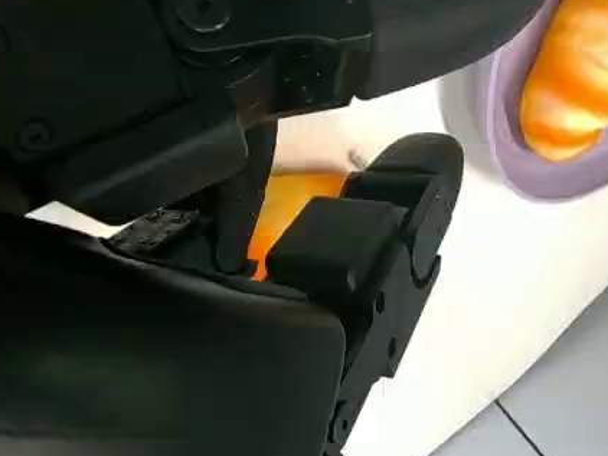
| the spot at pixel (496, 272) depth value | 15 inches |
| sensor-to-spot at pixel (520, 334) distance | 18 inches |
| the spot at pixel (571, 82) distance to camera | 9 inches |
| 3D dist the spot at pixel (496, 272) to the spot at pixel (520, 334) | 5 inches |
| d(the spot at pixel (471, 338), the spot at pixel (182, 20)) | 16 inches |
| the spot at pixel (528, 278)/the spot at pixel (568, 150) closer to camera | the spot at pixel (568, 150) |
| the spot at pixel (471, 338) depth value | 17 inches |
